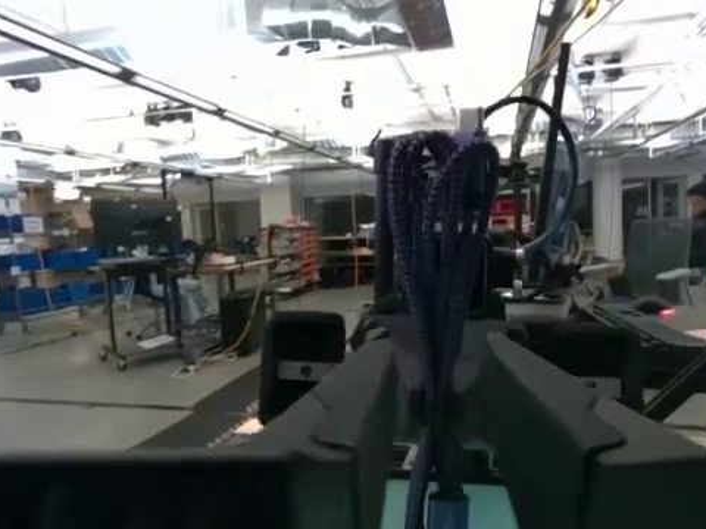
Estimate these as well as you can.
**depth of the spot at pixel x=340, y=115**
around 17.4 feet

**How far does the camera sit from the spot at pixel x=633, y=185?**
around 15.8 feet

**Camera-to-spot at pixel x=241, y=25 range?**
around 13.0 feet

